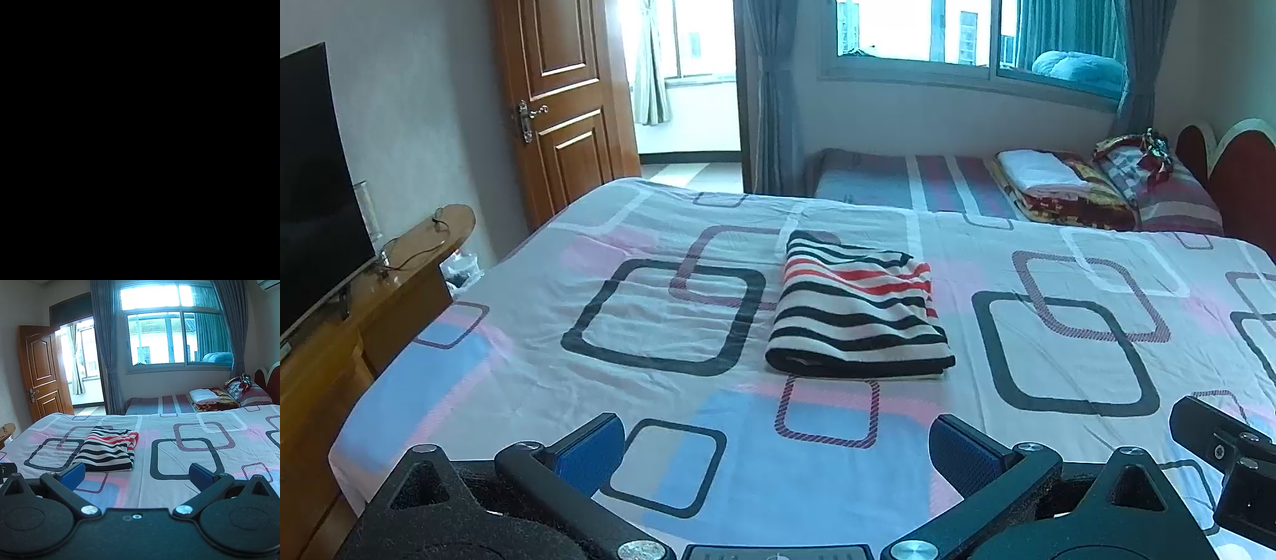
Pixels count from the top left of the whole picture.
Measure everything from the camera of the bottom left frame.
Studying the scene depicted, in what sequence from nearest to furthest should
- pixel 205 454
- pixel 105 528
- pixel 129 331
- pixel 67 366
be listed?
1. pixel 105 528
2. pixel 205 454
3. pixel 129 331
4. pixel 67 366

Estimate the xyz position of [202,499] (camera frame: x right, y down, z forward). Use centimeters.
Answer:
(2.9, 3.6, 6.3)

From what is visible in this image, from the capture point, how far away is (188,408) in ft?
5.962

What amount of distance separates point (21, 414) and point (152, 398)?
183.9cm

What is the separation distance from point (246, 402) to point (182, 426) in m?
1.284

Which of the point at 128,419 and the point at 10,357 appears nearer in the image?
the point at 128,419

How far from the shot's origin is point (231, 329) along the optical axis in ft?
5.918

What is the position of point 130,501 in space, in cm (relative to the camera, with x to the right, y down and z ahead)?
(-2.4, 22.2, 40.1)

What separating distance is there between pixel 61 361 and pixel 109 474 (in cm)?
256.5

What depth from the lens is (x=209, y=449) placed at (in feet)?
1.928

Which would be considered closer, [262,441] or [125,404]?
[262,441]

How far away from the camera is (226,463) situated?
1.613ft

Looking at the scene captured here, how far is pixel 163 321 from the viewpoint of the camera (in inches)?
85.16

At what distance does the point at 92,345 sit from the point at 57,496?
13.865 feet

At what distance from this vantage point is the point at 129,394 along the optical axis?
2.361 meters

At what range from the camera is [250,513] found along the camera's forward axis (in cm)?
4.6

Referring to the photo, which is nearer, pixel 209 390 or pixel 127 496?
pixel 127 496

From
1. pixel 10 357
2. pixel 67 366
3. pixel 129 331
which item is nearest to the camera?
pixel 10 357

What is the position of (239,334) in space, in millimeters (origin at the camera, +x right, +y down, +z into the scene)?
(1495, -1300, 1825)

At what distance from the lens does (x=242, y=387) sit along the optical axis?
1660mm

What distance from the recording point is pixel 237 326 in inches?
69.77

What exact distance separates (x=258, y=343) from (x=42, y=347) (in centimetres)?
333.9

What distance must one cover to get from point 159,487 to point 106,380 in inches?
78.96
